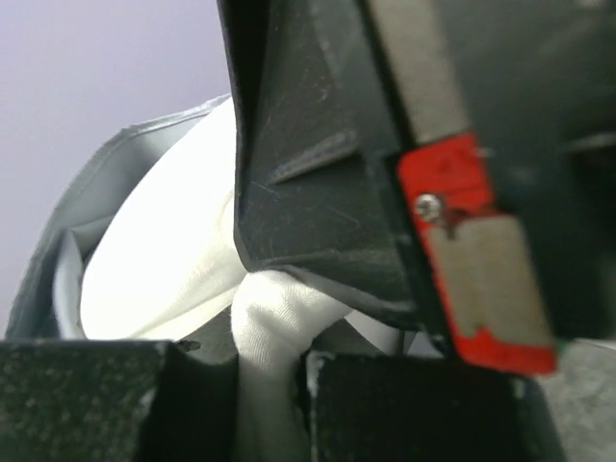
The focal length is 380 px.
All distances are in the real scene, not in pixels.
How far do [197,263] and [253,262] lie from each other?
5.0 cm

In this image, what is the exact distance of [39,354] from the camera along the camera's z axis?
1.32 inches

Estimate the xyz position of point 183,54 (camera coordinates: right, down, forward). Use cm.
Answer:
(-16.4, -23.9, 49.8)

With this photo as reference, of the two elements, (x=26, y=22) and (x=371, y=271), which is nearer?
(x=371, y=271)

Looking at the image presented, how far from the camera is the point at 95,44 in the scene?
1.470 feet

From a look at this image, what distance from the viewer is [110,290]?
0.157 meters

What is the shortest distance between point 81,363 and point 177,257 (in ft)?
0.377

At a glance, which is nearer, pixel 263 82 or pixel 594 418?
pixel 263 82

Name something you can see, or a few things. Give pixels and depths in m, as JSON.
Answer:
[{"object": "white pillow", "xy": [164, 260], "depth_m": 0.146}]

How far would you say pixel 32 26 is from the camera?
0.415 meters

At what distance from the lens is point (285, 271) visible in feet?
0.286

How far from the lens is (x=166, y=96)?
1.678 feet

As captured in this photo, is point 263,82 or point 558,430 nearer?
point 263,82

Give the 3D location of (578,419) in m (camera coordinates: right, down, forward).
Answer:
(0.224, 0.153, 0.306)

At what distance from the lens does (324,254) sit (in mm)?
73

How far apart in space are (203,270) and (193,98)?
45.5cm

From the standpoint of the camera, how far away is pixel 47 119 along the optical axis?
1.509 ft

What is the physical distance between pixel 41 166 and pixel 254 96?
52.4cm
